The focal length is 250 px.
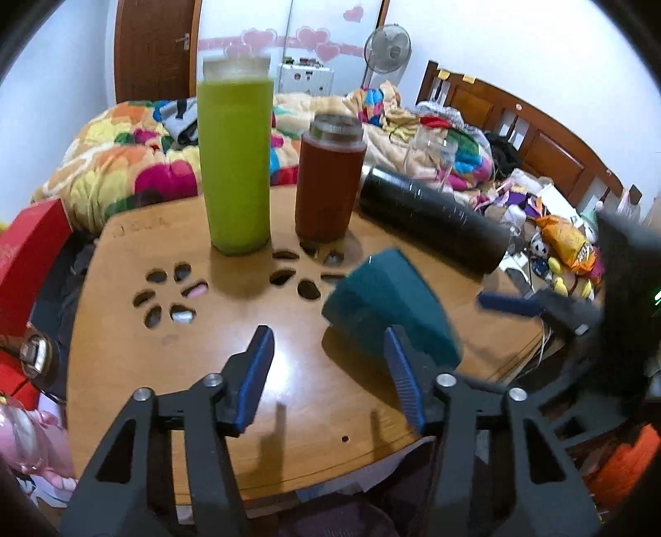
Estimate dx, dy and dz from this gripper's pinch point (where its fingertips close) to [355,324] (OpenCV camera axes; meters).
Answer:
(0.015, 0.001, 0.024)

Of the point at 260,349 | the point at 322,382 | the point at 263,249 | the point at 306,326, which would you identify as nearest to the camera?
the point at 260,349

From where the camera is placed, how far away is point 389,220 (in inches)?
11.94

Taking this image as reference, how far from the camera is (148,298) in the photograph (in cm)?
18.5

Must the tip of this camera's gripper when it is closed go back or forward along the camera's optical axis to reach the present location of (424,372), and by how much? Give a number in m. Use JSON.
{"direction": "back", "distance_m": 0.048}

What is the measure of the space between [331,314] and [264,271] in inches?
3.61

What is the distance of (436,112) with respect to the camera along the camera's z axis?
72.2 cm

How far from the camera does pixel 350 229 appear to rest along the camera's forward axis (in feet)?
0.951

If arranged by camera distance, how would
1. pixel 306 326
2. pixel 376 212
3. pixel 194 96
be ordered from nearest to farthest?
pixel 306 326
pixel 376 212
pixel 194 96

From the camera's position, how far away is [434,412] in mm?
64

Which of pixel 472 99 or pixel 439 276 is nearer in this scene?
pixel 439 276

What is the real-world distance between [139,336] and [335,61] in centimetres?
229.1

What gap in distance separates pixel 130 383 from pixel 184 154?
453mm

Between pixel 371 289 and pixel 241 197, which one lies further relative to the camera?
pixel 241 197

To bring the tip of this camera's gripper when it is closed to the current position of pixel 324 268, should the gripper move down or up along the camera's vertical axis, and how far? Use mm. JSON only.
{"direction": "up", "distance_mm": 34}

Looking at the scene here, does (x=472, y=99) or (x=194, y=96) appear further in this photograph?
(x=194, y=96)

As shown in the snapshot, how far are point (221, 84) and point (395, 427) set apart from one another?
0.858 feet

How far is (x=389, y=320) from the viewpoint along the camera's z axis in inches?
5.58

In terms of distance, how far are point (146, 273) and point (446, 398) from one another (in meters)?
0.257

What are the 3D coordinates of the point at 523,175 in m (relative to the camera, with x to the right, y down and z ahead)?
(0.811, -0.387, 0.793)

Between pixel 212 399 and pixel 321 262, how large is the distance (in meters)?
0.188

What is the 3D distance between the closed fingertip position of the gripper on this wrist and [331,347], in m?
0.063

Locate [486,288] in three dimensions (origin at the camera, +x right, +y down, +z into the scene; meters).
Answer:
(0.187, 0.025, 0.266)

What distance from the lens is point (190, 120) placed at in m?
0.539

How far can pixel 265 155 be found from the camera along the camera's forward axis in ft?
0.617

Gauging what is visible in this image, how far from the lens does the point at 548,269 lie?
615 mm

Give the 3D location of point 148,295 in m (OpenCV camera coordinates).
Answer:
(-0.166, 0.026, 0.186)
